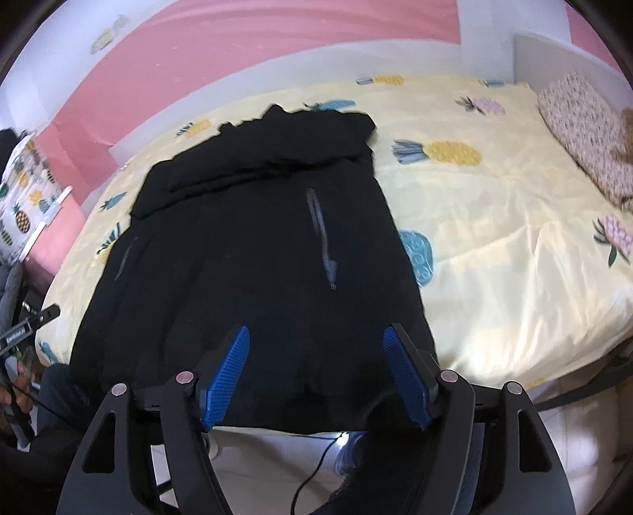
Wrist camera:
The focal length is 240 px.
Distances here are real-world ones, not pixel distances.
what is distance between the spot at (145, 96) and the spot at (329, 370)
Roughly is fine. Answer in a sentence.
The straight-line distance between the spot at (145, 96) and the spot at (329, 370) is 120 cm.
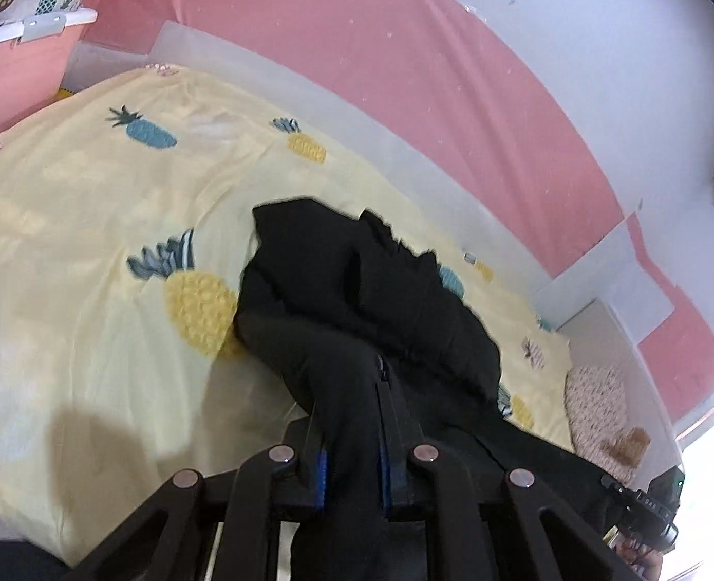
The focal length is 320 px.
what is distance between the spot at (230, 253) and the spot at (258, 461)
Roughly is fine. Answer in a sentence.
The straight-line distance between the spot at (230, 253) and the spot at (258, 461) is 37 cm.
